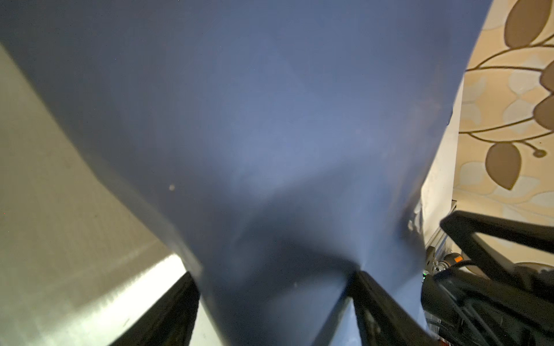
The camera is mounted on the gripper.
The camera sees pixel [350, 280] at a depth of 9.7cm.
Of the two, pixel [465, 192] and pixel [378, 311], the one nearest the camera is pixel [378, 311].
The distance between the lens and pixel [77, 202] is 8.5cm.
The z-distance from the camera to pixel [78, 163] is 8.3cm.
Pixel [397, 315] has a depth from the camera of 6.4cm.
